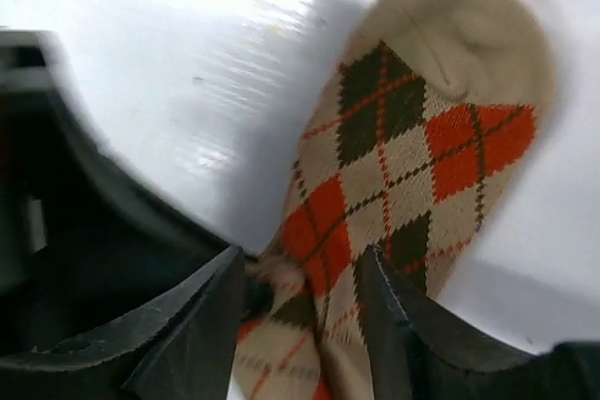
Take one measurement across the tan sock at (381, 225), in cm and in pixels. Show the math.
True span ≈ 7.0 cm
Edges: (293, 179), (453, 263)
Apparent span = √((453 - 293)² + (263 - 179)²) = 181 px
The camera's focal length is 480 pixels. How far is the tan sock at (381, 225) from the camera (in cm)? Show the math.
Distance = focal length × true span / apparent span = 480 × 7.0 / 181 = 18.6 cm
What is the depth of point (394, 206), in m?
0.184
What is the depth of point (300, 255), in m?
0.191
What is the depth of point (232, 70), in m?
0.213
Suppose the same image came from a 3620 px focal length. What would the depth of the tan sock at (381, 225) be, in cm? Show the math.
Distance = focal length × true span / apparent span = 3620 × 7.0 / 181 = 140.0 cm
